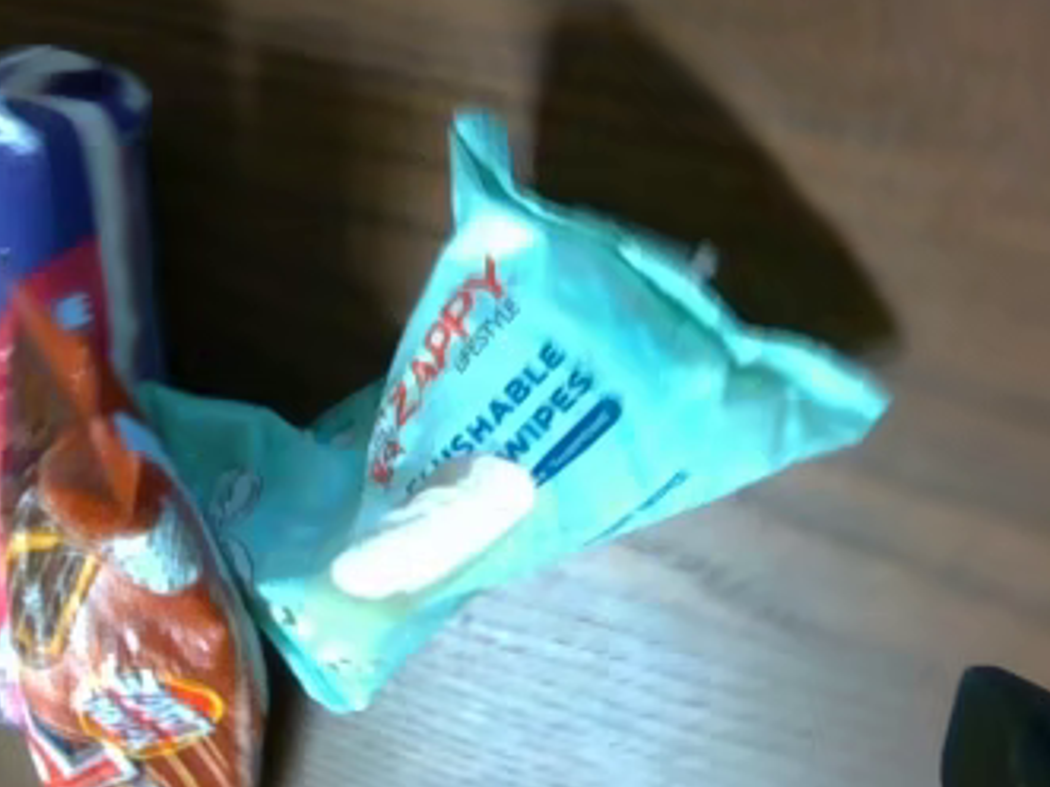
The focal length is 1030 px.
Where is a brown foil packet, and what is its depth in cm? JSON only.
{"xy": [141, 671], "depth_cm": 18.2}
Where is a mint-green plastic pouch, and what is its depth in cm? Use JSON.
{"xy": [585, 401], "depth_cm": 15.8}
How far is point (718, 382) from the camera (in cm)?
15.4
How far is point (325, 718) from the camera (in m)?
0.242
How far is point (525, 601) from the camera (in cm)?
21.4
